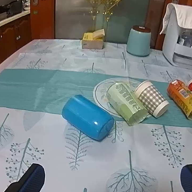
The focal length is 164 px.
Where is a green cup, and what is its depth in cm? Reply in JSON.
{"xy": [126, 102], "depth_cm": 47.6}
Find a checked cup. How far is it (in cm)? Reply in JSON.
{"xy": [151, 101], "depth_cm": 51.0}
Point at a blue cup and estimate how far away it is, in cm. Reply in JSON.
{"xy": [88, 117], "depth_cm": 41.5}
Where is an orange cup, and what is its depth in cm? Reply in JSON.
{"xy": [184, 99], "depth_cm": 54.8}
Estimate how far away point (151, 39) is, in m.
1.088
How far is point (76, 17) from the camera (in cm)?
97.5
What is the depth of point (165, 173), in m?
0.389
